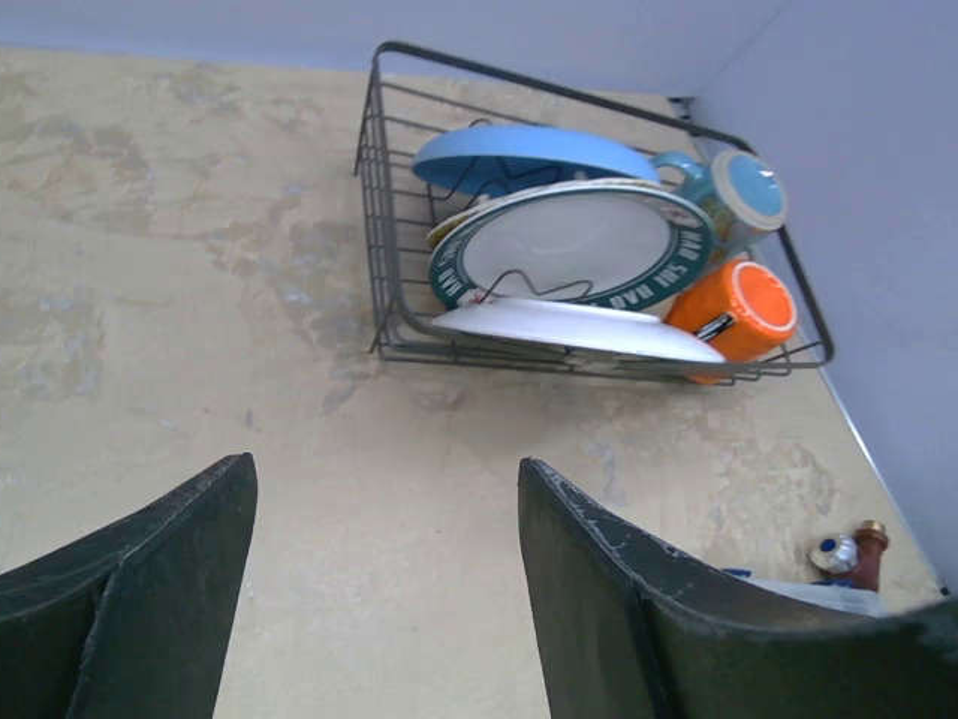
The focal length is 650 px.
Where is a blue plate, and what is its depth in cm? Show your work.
Pixel: (494, 161)
Endpoints: (413, 161), (648, 161)
Apparent span = 648 − 413 = 235 px
True span ≈ 16.9 cm
Depth = focal length × true span / apparent span = 650 × 16.9 / 235 = 46.7 cm
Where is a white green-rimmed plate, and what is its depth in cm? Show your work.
Pixel: (608, 232)
Endpoints: (439, 243), (710, 245)
Apparent span = √((710 − 439)² + (245 − 243)²) = 271 px
True span ≈ 18.9 cm
Depth = focal length × true span / apparent span = 650 × 18.9 / 271 = 45.3 cm
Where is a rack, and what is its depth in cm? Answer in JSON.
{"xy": [410, 216], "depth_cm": 57.4}
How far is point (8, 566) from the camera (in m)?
0.355
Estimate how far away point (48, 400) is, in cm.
39.9
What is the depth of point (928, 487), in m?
0.692
